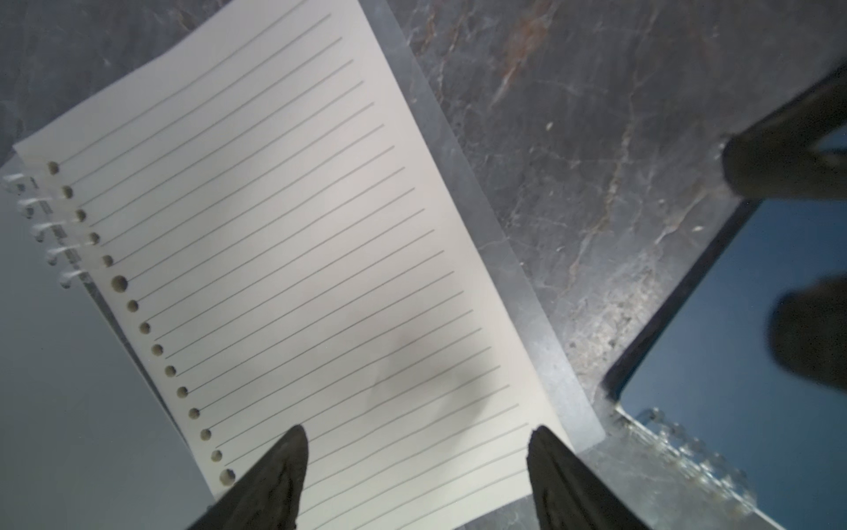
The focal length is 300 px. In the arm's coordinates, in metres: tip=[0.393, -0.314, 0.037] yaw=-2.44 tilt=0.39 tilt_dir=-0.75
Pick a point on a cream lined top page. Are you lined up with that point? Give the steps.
Cream lined top page: pixel (248, 170)
Going straight down, the gripper lands at: (424, 393)
Error right in the picture ≈ -0.068 m
Error up in the picture ≈ 0.084 m
Picture right, in the arm's axes = (cos(yaw), sin(yaw)) = (cos(-2.44), sin(-2.44)) = (-0.764, -0.645)
Picture up, in the arm's axes = (-sin(yaw), cos(yaw)) = (0.645, -0.764)
Move = error right · picture right + error up · picture up = -0.068 · (-0.764, -0.645) + 0.084 · (0.645, -0.764) = (0.106, -0.020) m
New position = tip + move = (0.393, -0.314) + (0.106, -0.020) = (0.499, -0.334) m
Length of the move = √(0.106² + (-0.020)²) = 0.108 m
Lined up (within 0.02 m)? 0.108 ≥ 0.02, so no
